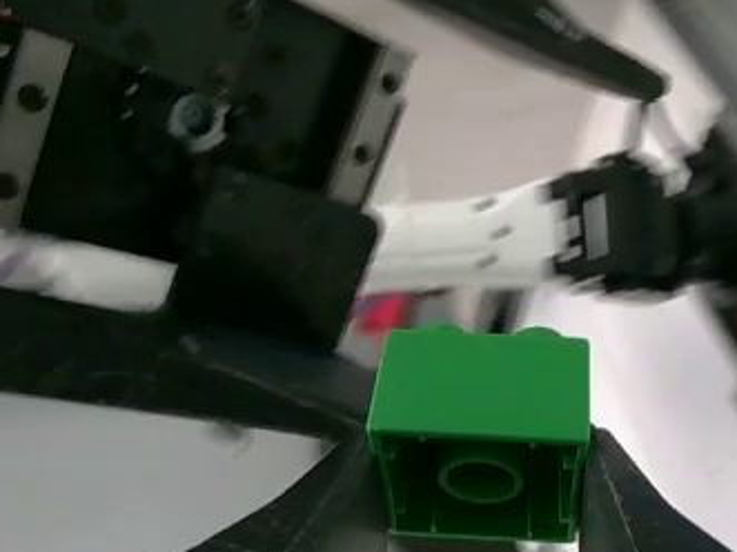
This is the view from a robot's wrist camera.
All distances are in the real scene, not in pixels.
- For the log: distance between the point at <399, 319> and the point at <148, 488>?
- I'd say 155 cm.
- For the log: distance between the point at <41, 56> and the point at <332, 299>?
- I'd say 9 cm.
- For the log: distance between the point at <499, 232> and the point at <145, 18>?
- I'd say 35 cm.
